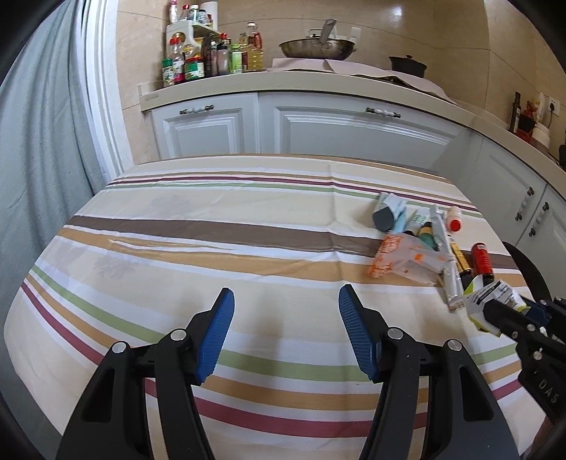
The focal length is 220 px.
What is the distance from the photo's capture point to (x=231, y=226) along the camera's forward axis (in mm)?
240

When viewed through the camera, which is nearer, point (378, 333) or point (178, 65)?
point (378, 333)

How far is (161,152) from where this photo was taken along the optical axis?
0.67 m

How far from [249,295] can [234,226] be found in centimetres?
9.5

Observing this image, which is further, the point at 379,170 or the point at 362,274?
the point at 379,170

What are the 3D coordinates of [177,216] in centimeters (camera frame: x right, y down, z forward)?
(-14.1, -2.7, 25.5)

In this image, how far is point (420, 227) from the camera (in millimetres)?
222

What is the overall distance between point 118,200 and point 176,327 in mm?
297

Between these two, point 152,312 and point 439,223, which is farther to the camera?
point 439,223

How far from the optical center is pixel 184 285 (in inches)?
6.94

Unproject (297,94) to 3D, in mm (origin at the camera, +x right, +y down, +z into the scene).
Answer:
(34, -429, 548)

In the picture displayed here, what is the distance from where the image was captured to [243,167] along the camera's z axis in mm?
363

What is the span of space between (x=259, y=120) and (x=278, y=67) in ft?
0.79

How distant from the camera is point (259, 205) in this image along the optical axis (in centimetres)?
27.2

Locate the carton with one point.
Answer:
(490, 300)

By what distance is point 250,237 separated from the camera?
0.23m

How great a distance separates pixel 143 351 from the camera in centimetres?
6.6

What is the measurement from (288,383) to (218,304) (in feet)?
0.24
